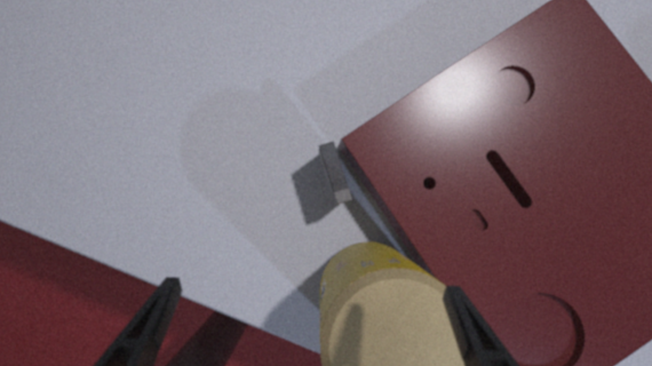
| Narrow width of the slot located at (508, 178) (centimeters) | 0.9 |
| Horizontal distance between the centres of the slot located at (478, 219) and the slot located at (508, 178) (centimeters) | 3.4 |
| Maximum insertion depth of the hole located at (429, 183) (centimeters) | 1.4 |
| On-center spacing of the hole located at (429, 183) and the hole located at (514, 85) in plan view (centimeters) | 8.9 |
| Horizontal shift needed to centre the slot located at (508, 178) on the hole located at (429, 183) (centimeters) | 5.2 |
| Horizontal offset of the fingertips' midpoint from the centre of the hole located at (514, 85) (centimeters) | 17.1 |
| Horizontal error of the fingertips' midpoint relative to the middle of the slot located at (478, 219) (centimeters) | 10.8 |
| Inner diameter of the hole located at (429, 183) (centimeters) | 0.9 |
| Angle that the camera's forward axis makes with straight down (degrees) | 2 |
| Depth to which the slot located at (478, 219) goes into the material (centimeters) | 0.4 |
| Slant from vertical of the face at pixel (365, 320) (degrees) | 90 |
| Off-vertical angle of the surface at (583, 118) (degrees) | 90 |
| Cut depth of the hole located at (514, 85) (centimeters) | 0.5 |
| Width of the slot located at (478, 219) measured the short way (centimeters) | 0.7 |
